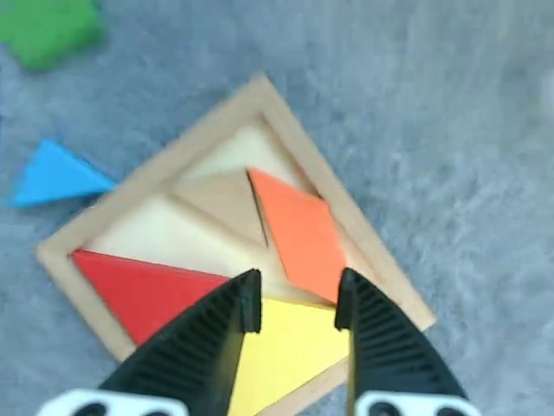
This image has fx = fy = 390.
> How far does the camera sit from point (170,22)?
~0.161 m
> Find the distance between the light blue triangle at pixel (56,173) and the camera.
~0.160 m
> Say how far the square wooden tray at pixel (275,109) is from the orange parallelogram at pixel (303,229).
~0.049 m
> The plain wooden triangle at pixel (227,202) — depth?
~0.163 m
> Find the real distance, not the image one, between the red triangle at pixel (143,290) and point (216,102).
~0.084 m
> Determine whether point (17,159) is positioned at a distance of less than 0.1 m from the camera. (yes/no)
no
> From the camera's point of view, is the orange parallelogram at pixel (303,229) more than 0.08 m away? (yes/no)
yes
